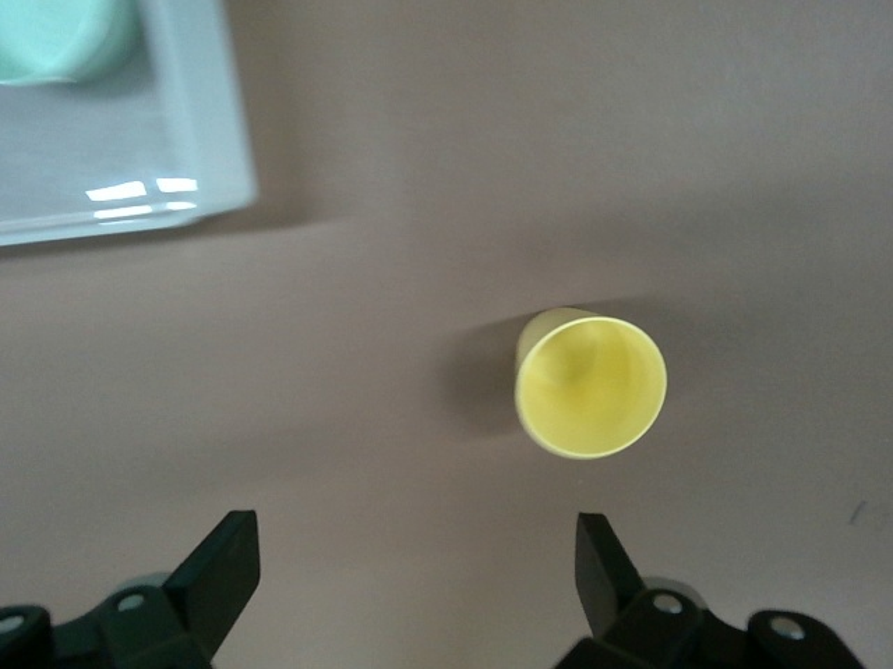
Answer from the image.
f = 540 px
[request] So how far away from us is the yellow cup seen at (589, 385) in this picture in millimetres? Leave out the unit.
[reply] 350
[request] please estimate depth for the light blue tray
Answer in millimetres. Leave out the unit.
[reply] 327
